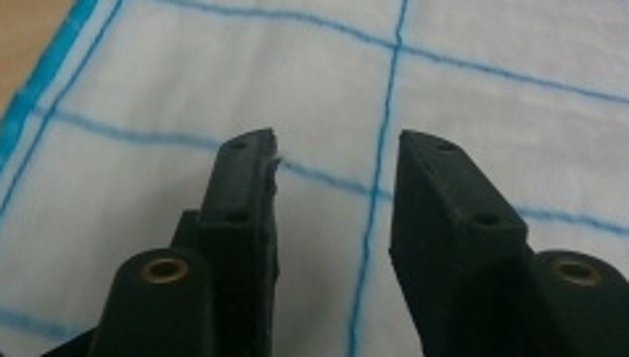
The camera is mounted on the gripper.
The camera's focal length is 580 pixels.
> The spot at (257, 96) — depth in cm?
15.0 cm
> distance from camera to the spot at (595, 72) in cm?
17.2 cm
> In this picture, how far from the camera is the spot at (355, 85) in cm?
15.6 cm
